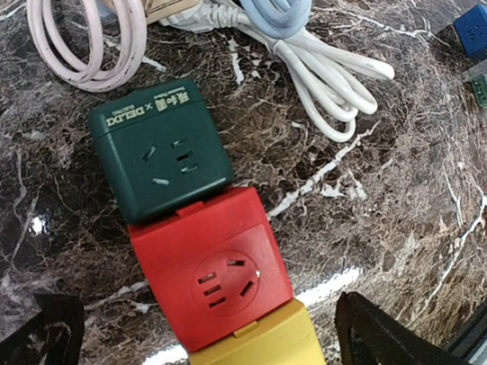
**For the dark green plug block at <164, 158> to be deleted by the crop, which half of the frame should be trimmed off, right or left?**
left

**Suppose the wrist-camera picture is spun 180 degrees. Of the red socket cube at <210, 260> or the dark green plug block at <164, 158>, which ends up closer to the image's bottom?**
the dark green plug block

